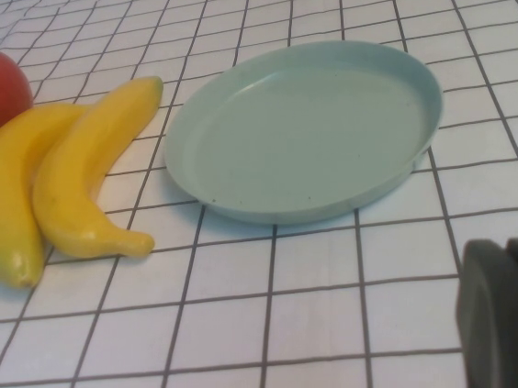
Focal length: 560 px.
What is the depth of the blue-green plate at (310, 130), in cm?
38.6
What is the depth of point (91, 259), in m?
0.359
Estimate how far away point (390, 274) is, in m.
0.299
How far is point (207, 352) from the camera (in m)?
0.287
